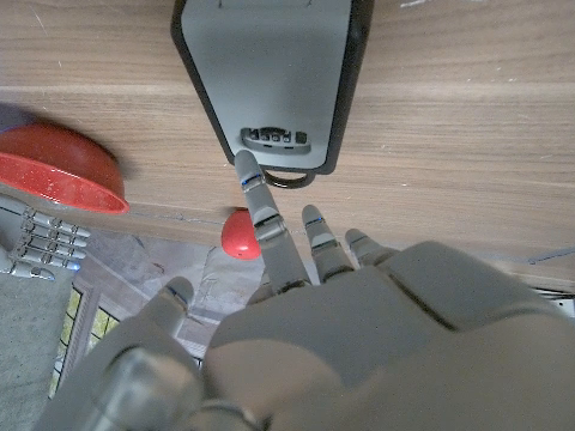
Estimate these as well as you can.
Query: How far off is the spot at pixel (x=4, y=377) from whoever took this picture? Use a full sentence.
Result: From the viewpoint of this photo, the spot at pixel (x=4, y=377) is 74.7 cm away.
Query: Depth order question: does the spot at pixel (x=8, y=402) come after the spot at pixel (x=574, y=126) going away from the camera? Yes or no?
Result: yes
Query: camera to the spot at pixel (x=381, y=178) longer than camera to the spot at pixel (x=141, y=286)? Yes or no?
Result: no
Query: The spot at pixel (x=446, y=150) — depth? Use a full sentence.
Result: The image puts the spot at pixel (x=446, y=150) at a depth of 23.2 cm.
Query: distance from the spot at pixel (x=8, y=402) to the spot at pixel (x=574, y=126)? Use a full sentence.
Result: The straight-line distance between the spot at pixel (x=8, y=402) and the spot at pixel (x=574, y=126) is 138.5 cm.
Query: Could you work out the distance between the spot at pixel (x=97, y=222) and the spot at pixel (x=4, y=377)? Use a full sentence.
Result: A string stretched from the spot at pixel (x=97, y=222) to the spot at pixel (x=4, y=377) would measure 56.8 cm.
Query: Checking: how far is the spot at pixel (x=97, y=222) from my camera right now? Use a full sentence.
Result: From where the picture was taken, the spot at pixel (x=97, y=222) is about 75.6 cm away.
